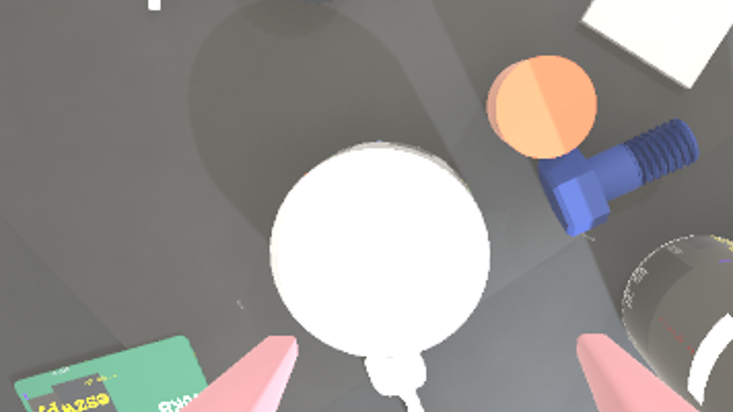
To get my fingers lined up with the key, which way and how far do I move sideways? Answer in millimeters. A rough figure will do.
left by 16
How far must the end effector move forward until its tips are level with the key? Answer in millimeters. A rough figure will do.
92
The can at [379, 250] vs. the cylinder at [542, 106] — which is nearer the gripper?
can
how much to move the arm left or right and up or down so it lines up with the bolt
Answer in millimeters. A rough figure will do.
right by 68; up by 28
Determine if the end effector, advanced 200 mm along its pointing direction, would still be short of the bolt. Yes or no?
no
